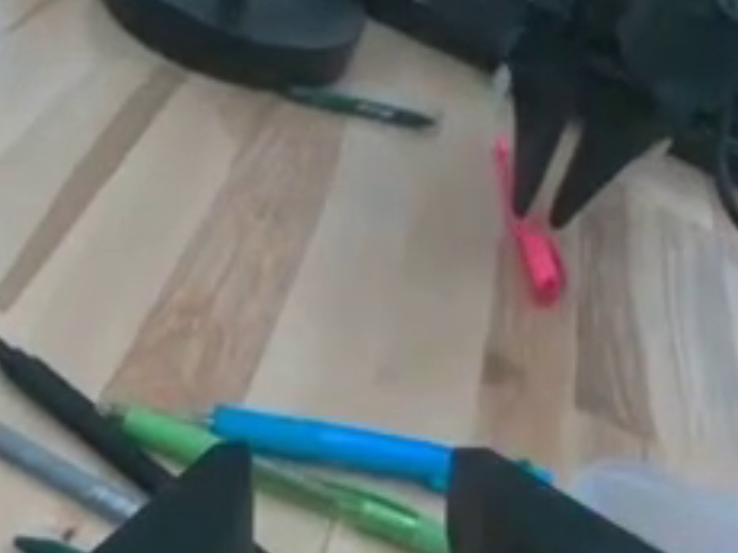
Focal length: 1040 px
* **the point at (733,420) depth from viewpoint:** 49.3cm.
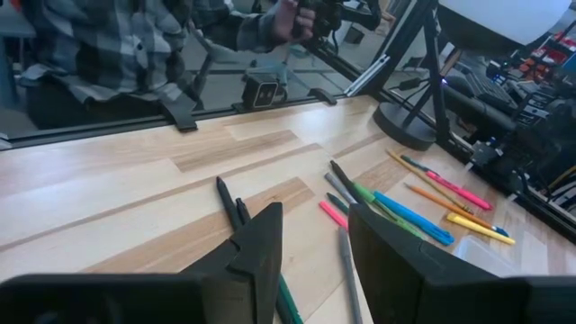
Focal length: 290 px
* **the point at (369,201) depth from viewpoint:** 41.6cm.
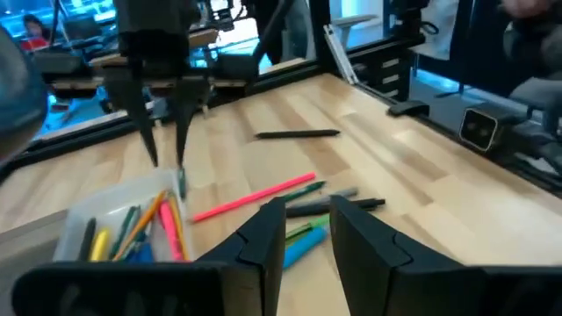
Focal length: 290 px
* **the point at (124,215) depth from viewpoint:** 37.8cm.
